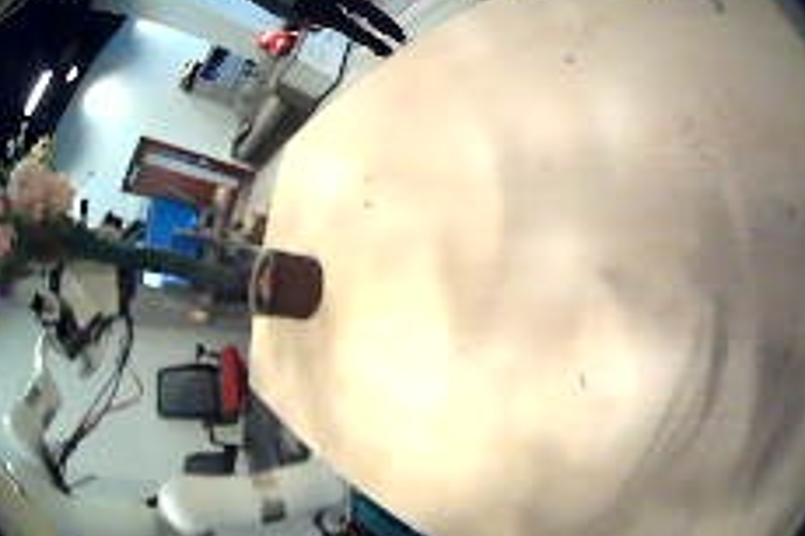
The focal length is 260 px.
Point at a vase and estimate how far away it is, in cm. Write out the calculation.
Position in the image: (285, 282)
Endpoints: (285, 253), (285, 317)
Apparent size = 317 - 253 = 64 px
Physical size ≈ 10.3 cm
Depth = focal length · physical size / apparent size = 260 · 10.3 / 64 = 41.8 cm
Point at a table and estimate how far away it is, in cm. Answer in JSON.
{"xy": [596, 313], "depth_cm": 16.8}
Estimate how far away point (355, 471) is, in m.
0.314
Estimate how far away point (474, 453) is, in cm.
21.0
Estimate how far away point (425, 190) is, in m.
0.317
